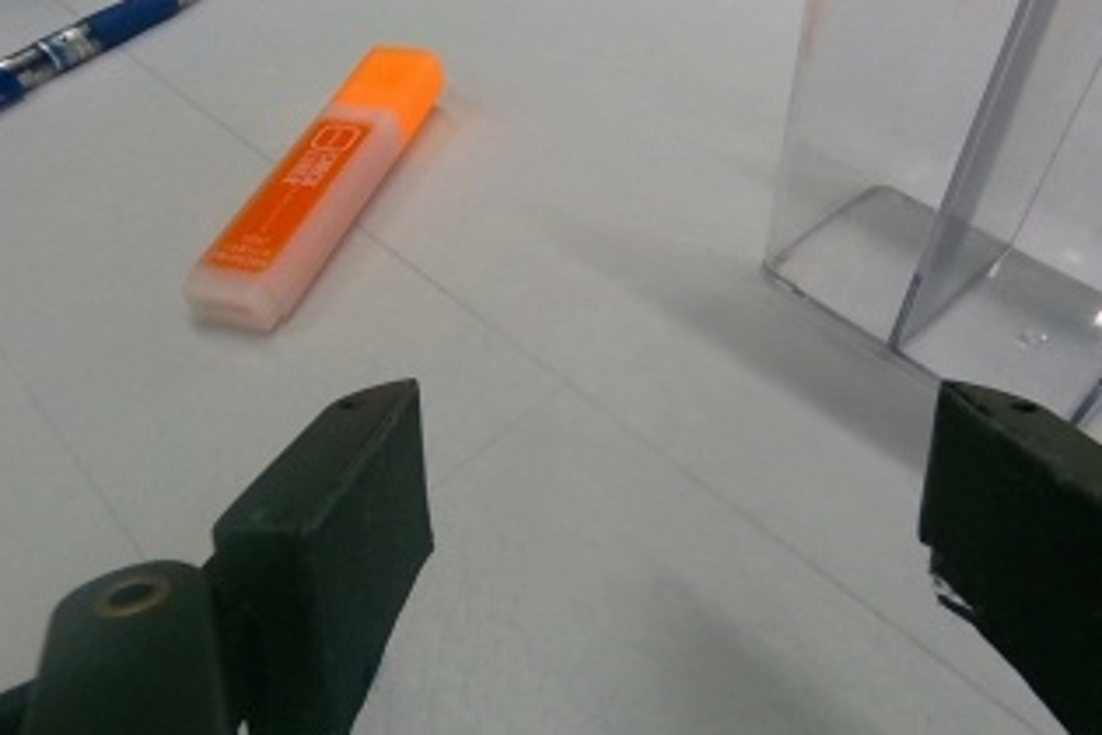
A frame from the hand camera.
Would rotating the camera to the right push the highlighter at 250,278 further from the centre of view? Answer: yes
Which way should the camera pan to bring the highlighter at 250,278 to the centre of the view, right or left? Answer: left
